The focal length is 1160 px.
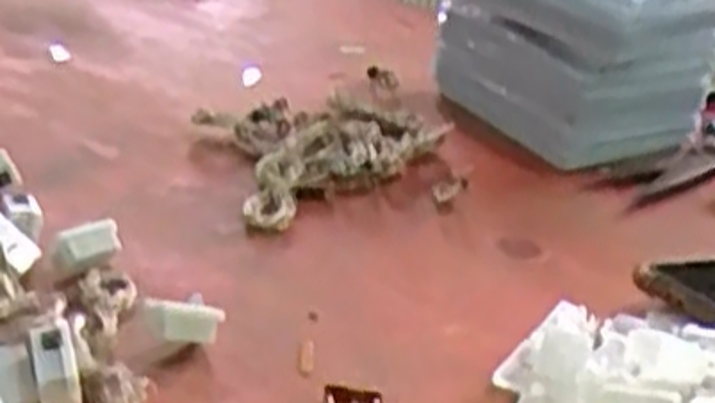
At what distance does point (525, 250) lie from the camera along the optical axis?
0.546 meters

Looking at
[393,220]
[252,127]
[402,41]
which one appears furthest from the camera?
[402,41]

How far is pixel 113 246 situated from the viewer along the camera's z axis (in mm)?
483

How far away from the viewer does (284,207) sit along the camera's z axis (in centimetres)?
54.7

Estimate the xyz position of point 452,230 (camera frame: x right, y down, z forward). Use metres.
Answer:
(0.044, 0.014, 0.553)

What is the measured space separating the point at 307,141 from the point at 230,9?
247 millimetres

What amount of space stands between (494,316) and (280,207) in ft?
0.386

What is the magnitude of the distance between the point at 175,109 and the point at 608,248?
0.242 meters

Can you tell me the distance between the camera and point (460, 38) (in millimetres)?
697

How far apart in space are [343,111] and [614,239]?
172mm

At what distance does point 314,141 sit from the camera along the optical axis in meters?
0.603

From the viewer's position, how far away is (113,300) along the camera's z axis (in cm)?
45.5

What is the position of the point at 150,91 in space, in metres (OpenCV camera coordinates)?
(-0.119, -0.063, 0.664)

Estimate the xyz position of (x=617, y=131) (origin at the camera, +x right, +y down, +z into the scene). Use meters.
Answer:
(0.137, -0.037, 0.628)

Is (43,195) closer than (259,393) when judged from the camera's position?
No

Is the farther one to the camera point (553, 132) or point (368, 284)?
point (553, 132)

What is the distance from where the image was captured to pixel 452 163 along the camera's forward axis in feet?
1.993

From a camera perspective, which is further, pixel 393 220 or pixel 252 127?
pixel 252 127

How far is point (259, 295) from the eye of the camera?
487mm

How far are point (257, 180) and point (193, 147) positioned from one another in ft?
0.188

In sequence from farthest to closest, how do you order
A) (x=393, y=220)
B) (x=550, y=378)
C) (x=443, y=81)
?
(x=443, y=81) → (x=393, y=220) → (x=550, y=378)

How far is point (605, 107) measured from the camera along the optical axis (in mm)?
615
